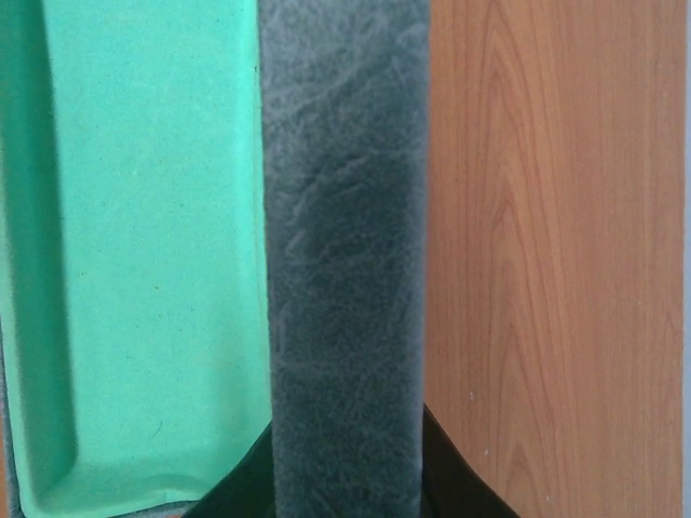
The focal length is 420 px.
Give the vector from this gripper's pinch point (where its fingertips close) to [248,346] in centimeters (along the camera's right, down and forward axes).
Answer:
(-3.0, -0.6, 2.7)

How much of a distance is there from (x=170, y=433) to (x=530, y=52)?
0.795 ft

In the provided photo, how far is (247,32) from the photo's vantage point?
4.42 inches

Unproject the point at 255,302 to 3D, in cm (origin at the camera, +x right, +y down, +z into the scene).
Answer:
(-2.6, 1.3, 12.3)

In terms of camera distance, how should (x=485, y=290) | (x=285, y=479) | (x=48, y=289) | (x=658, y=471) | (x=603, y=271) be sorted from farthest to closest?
(x=658, y=471)
(x=603, y=271)
(x=485, y=290)
(x=48, y=289)
(x=285, y=479)

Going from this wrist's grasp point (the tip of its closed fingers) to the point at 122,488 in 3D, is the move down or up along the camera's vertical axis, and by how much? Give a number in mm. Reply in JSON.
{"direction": "down", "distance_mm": 28}

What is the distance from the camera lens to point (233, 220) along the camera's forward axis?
119 millimetres

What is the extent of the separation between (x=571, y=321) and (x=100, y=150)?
0.841 feet

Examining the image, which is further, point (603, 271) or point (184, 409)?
point (603, 271)

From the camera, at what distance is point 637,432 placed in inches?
11.82

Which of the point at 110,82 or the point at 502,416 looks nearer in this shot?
the point at 110,82

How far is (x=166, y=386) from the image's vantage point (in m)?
0.12

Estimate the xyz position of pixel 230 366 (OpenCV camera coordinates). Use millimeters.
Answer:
(-33, 32, 122)

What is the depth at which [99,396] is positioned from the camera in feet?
0.36

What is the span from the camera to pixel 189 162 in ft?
0.37

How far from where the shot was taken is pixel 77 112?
0.333ft

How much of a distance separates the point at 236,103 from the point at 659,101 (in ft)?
1.02

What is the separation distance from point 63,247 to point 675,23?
0.39m

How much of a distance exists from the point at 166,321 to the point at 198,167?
0.04 meters

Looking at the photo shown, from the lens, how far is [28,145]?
0.321 feet

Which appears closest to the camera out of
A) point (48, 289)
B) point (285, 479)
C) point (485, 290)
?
point (285, 479)

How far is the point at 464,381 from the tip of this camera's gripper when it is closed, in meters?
0.14

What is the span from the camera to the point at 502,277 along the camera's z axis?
0.22 meters

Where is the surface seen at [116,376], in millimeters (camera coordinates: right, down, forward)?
(-60, 31, 110)

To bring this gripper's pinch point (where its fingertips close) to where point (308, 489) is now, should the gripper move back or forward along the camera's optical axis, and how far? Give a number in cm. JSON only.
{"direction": "back", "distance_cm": 4.6}

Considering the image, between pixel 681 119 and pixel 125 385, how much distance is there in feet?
1.27

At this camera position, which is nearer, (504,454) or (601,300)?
(504,454)
